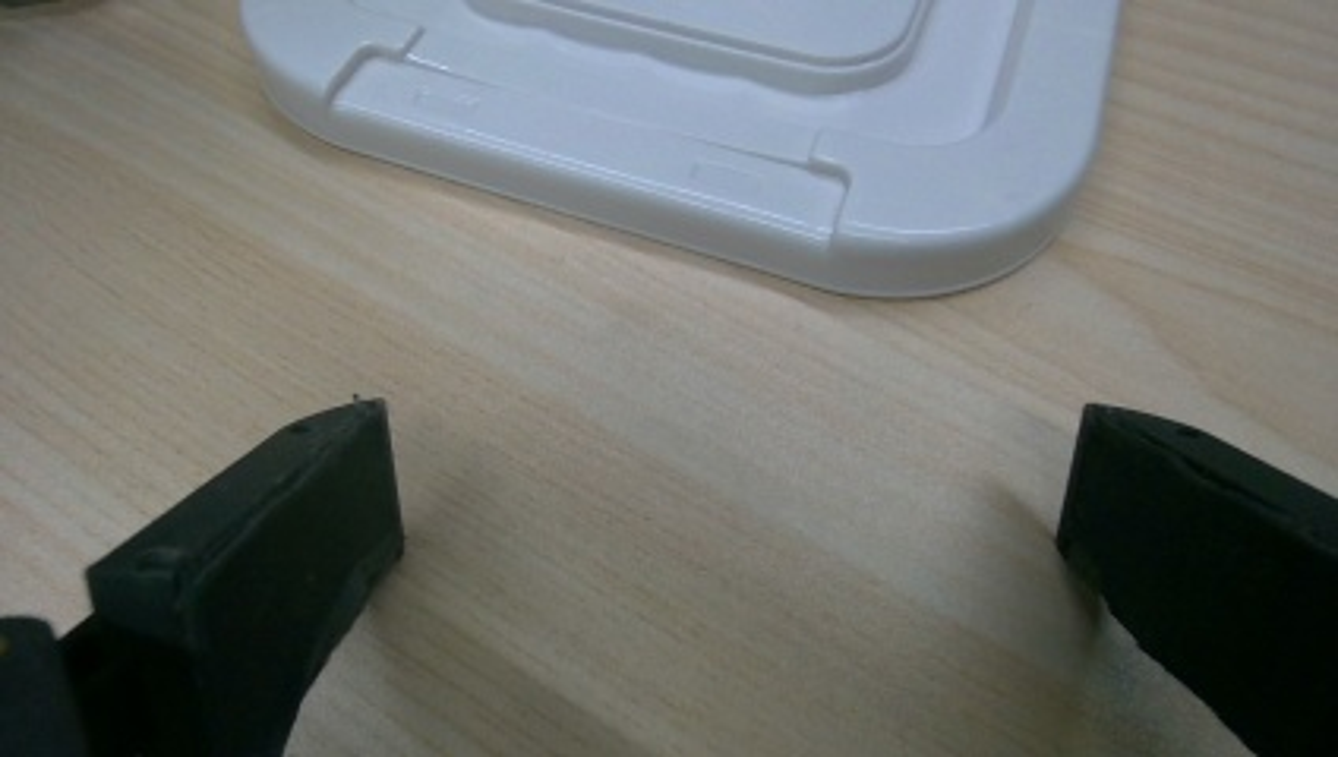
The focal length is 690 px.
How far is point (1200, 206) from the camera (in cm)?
12.5
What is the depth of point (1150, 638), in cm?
7.3
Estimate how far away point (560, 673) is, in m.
0.09
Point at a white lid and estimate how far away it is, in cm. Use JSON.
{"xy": [882, 203], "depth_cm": 10.9}
